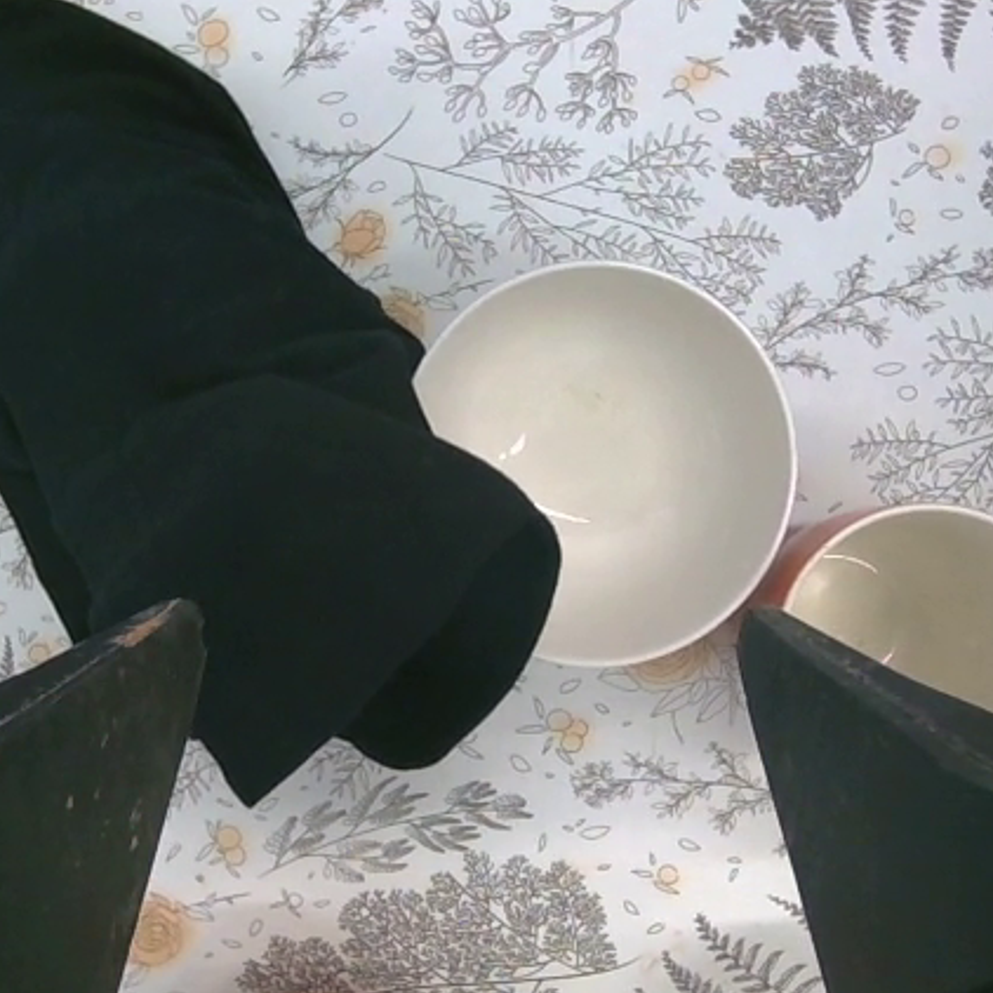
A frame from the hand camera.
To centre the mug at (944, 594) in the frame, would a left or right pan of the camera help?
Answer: right
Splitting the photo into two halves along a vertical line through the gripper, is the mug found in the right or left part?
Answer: right
